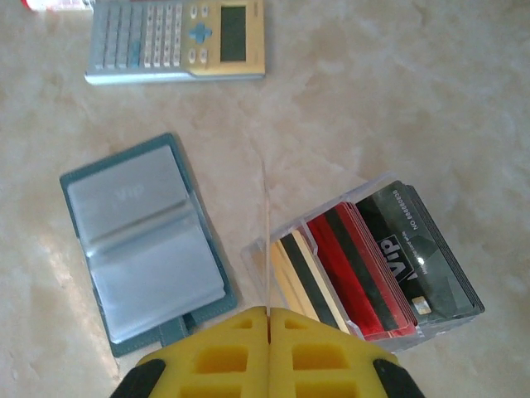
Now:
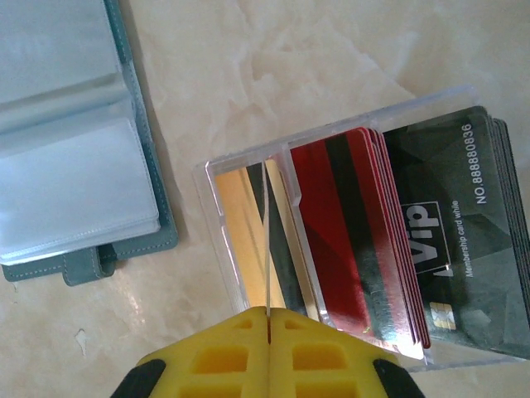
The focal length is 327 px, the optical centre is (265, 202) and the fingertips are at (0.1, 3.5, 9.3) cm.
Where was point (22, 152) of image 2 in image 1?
[126, 260]
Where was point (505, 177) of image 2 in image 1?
[423, 214]
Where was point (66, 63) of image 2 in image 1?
[154, 198]
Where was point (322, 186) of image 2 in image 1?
[328, 240]
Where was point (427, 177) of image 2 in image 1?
[385, 222]
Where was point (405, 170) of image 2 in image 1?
[372, 221]
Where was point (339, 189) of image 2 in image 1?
[339, 239]
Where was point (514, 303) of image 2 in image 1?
[452, 280]
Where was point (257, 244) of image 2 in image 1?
[294, 288]
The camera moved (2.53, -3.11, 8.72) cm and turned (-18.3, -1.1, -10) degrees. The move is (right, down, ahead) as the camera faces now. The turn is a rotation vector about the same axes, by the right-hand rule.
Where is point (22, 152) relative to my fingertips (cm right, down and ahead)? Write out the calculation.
Same point in image 1: (126, 260)
Lens distortion: small
Without the rotation = (126, 260) rotated by (18.3, 1.1, 10) degrees = (134, 131)
Disparity in x = 134 - 22 = 112 px
Pixels from centre = 134 - 265 = -131 px
Depth = (focal length × move right - pixels from centre × move ahead) / disparity = (327 × 2.53 - (-131) × 8.72) / 112 = (827.31 - (-1142.32)) / 112 = 1969.63 / 112 = 17.6 cm
Right of the camera = (x - centre x) × depth / focal length = (22 - 265) × 17.6 / 327 = -13.1 cm
Down from the camera = (y - centre y) × depth / focal length = (152 - 202) × 17.6 / 327 = -2.7 cm
Offset = (right, down, depth) - fingertips = (-13.1, -2.7, 17.6) - (0.1, 3.5, 9.3) = (-13.2, -6.2, 8.3) cm
Would closing now pinch that exact spot? no
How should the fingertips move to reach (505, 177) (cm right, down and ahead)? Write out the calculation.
Same point in image 1: (423, 214)
Lens distortion: small
Without the rotation = (423, 214) rotated by (18.3, 1.1, 10) degrees = (440, 137)
Disparity in x = 440 - 505 = -65 px
Pixels from centre = 440 - 265 = 175 px
Depth = (focal length × move right - pixels from centre × move ahead) / disparity = (327 × 2.53 - 175 × 8.72) / (-65) = (827.31 - 1526) / (-65) = -698.69 / (-65) = 10.7 cm
Right of the camera ≈ 8.0 cm
Down from the camera ≈ -0.8 cm
Offset = (right, down, depth) - fingertips = (8.0, -0.8, 10.7) - (0.1, 3.5, 9.3) = (7.9, -4.3, 1.4) cm
Would closing now pinch that exact spot? no
